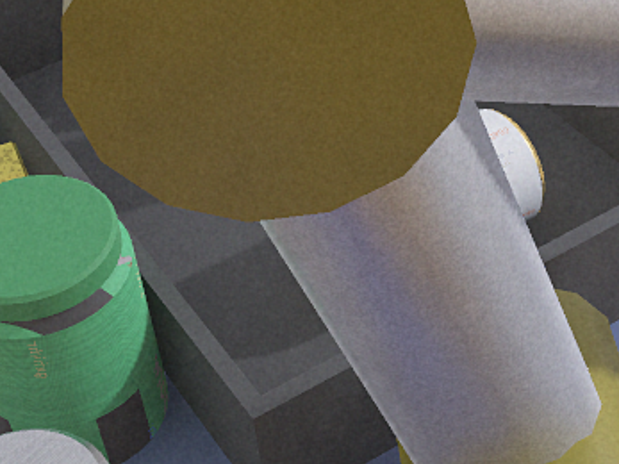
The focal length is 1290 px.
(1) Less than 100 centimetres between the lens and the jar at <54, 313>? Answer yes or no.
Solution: Yes
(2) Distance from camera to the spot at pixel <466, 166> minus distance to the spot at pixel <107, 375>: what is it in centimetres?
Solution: -23.2 centimetres
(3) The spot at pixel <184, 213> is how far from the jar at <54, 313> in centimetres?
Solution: 21.4 centimetres
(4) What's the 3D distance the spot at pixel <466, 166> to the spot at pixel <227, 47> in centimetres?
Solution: 9.4 centimetres
